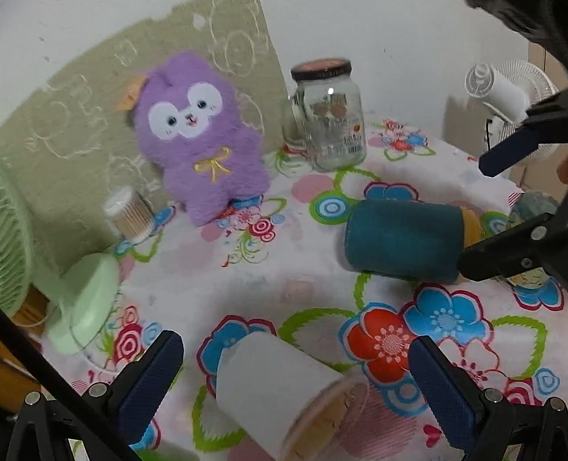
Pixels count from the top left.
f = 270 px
The spot at pixel 156,327 is at a depth of 0.250 meters.
The purple plush toy at 199,139 is at a depth of 0.288 meters.
The dark lid at 322,70 is at a depth of 0.260 meters.
The cotton-swab tub at 129,214 is at a depth of 0.336 meters.
The spot at pixel 334,185 is at a depth of 0.335 meters.
The white cup at 287,398 is at a depth of 0.115 meters.
Seen from the camera, the spot at pixel 84,389 lies at a depth of 0.209 meters.
The z-distance from the camera to the spot at pixel 344,156 is 0.332 meters.
